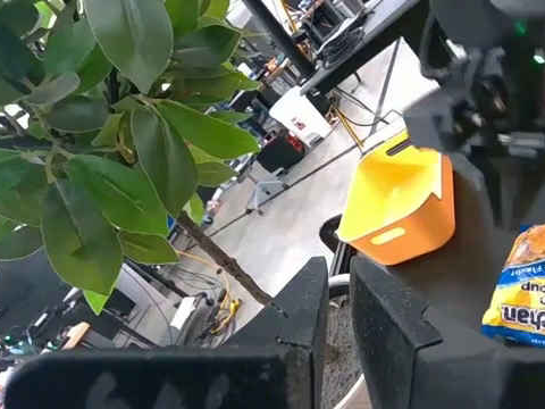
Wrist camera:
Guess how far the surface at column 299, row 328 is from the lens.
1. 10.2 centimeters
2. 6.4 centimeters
2
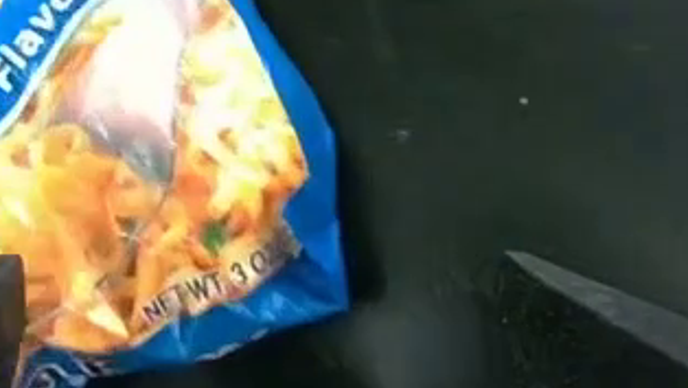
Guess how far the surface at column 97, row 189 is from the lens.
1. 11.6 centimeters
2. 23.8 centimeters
1
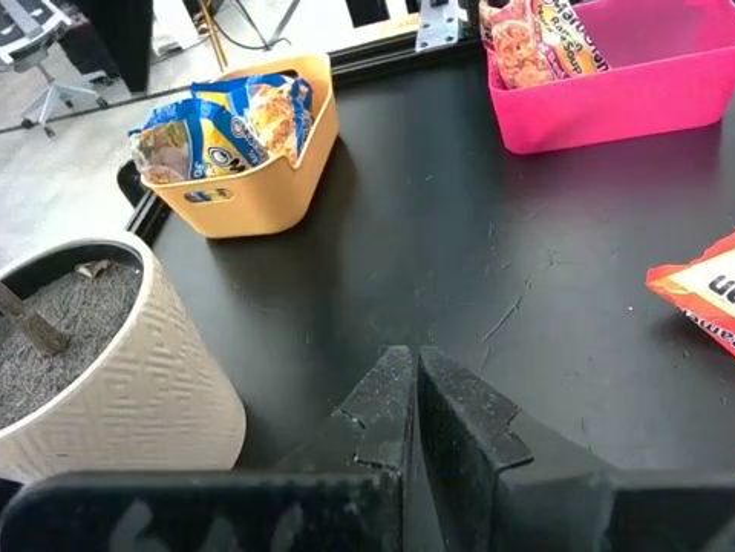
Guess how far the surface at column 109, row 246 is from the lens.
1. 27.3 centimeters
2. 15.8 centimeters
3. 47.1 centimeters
1
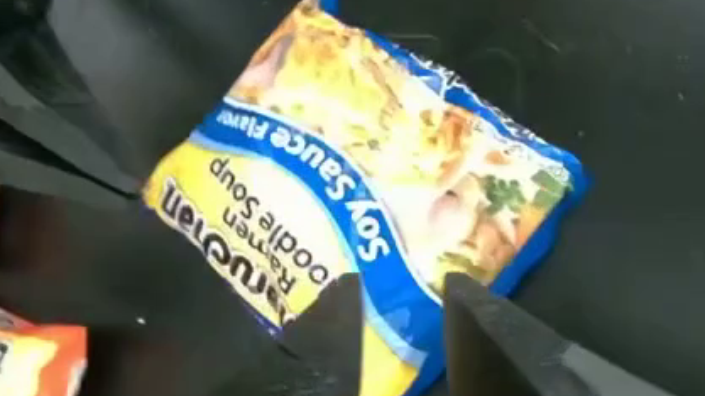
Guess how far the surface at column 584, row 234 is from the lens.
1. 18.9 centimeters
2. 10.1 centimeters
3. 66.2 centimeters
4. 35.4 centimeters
1
